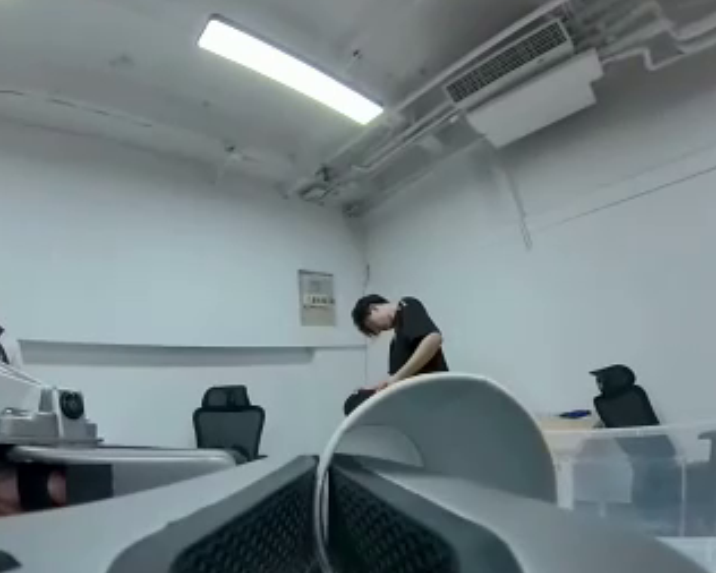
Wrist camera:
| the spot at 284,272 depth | 3.045m. |
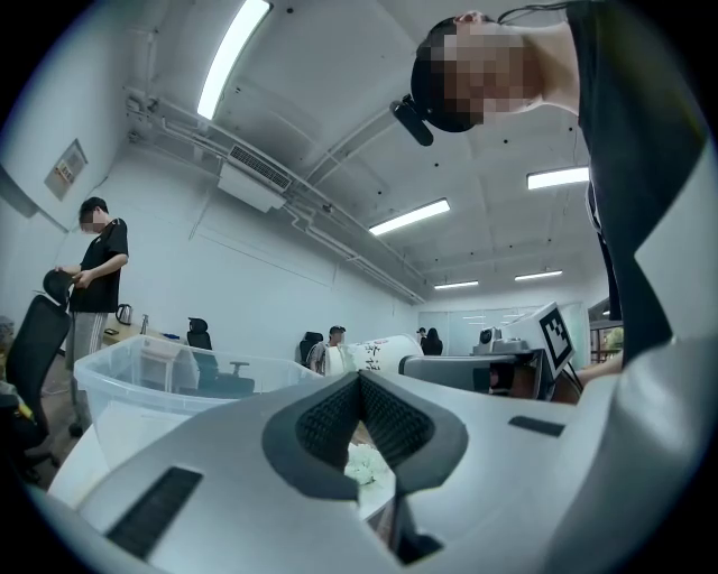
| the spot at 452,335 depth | 4.822m. |
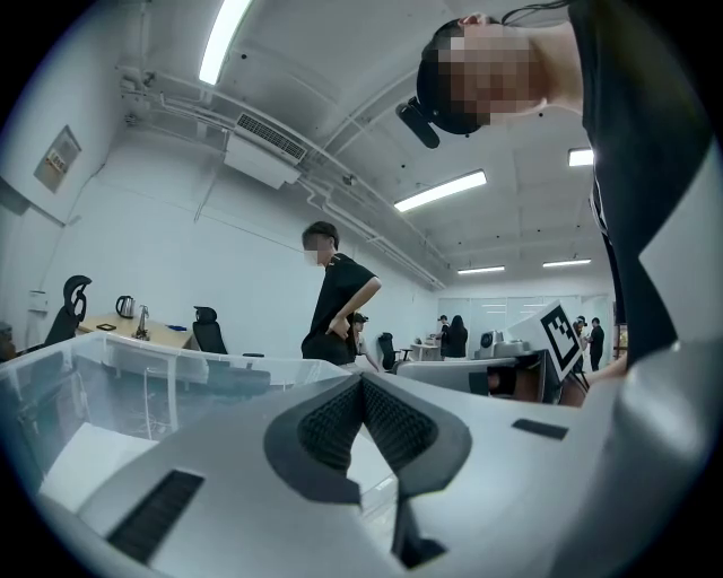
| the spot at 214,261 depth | 1.713m. |
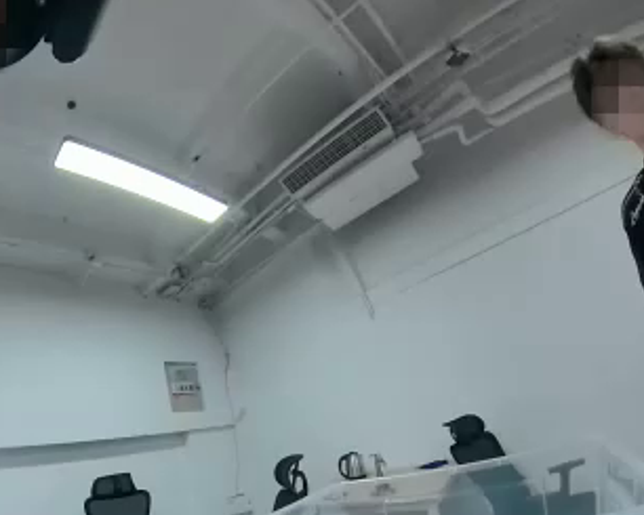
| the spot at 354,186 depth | 2.715m. |
